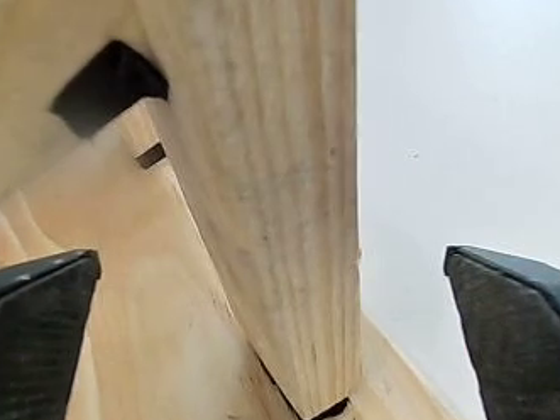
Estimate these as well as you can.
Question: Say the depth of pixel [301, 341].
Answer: 11.2 cm

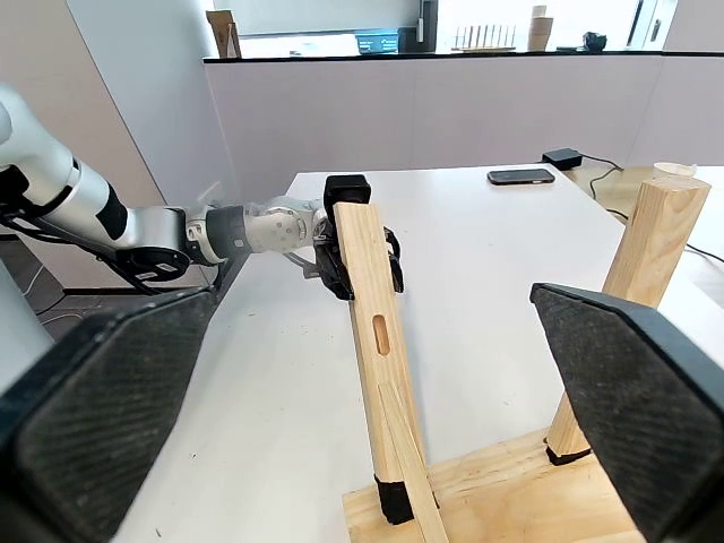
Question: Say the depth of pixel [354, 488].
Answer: 29.4 cm

